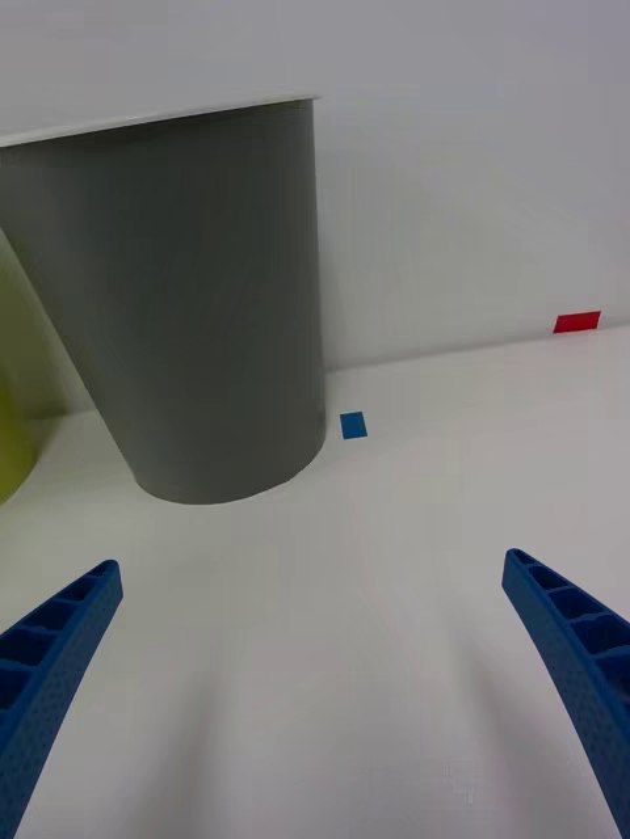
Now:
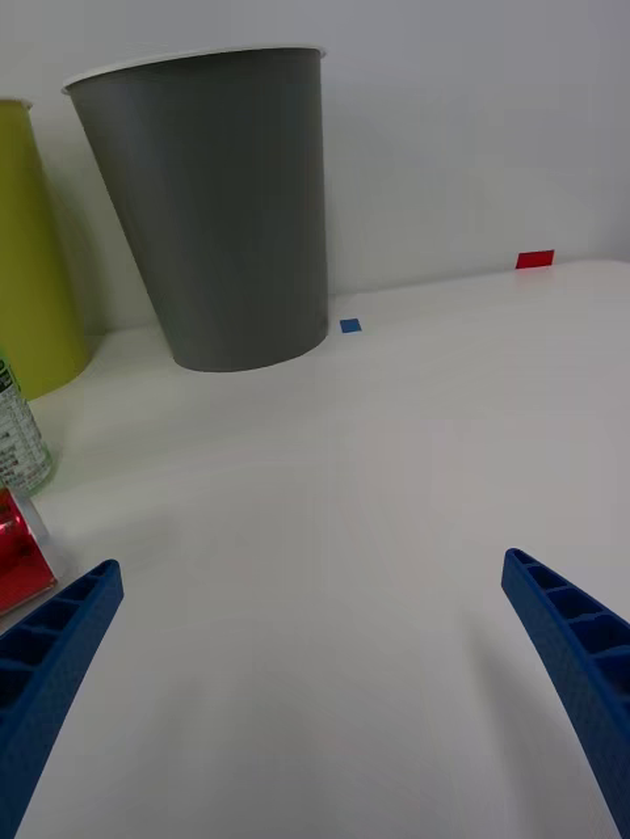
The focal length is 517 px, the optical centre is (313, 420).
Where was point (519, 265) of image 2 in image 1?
[557, 329]
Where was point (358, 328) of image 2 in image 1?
[363, 429]
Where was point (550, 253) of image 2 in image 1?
[596, 315]
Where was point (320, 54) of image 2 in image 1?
[314, 101]
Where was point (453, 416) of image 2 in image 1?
[494, 627]
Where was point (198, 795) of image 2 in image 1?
out of view
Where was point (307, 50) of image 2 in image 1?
[295, 103]
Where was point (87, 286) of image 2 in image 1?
[36, 362]
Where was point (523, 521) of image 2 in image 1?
out of view
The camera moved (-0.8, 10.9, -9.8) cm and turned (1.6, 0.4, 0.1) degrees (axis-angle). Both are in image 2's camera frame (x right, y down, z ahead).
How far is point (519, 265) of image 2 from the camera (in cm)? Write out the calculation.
Match in image 1: (557, 329)
Lens distortion: small
With the camera's turn undone = (557, 329) rotated by (-1.6, -0.4, -0.1) degrees = (551, 344)
Shift in y = 344 - 265 = 79 px
Pixels from centre = 344 - 420 = -76 px
Depth = (focal length · move down - pixels from centre · move ahead) / shift = (517 · 10.9 - (-76) · (-9.8)) / 79 = (5635.3 - 744.8) / 79 = 4890.5 / 79 = 61.9 cm
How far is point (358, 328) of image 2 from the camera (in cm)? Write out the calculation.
Match in image 1: (363, 429)
Lens distortion: small
With the camera's turn undone = (363, 429) rotated by (-1.6, -0.4, -0.1) degrees = (359, 443)
Shift in y = 443 - 328 = 115 px
Pixels from centre = 443 - 420 = 23 px
Depth = (focal length · move down - pixels from centre · move ahead) / shift = (517 · 10.9 - 23 · (-9.8)) / 115 = (5635.3 - (-225.4)) / 115 = 5860.7 / 115 = 51.0 cm
